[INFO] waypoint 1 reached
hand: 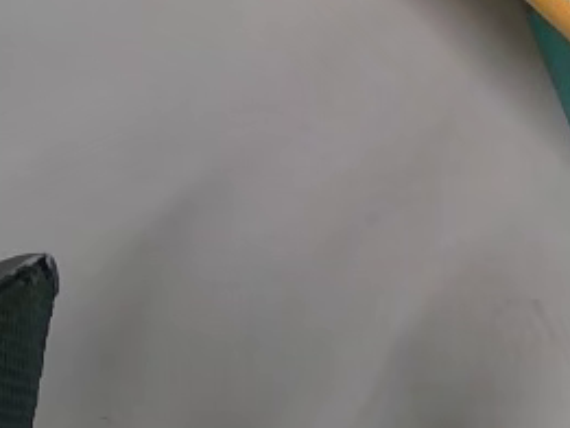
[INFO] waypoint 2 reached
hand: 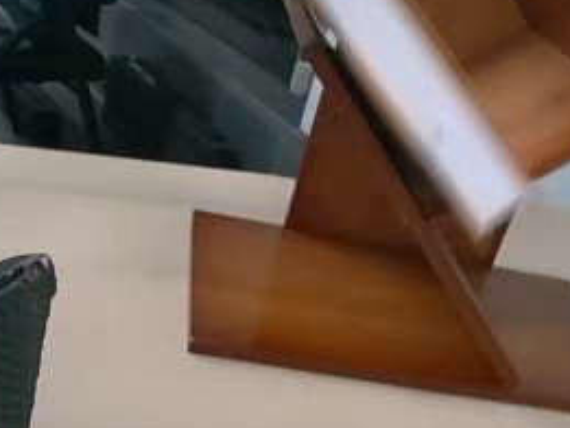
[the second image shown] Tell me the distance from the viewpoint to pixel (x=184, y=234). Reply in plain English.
Pixel (x=184, y=234) appears at a camera distance of 59.0 cm.
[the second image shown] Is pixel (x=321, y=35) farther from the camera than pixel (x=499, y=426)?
No
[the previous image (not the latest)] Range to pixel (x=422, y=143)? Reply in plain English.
Measured from the camera, pixel (x=422, y=143) is 19.4 cm away.
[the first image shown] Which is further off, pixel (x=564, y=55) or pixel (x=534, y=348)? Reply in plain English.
Of pixel (x=564, y=55) and pixel (x=534, y=348), the more remote from the camera is pixel (x=564, y=55).
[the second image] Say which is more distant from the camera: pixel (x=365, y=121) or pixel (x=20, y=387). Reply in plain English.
Of the pair pixel (x=365, y=121) and pixel (x=20, y=387), the one farther out is pixel (x=365, y=121).
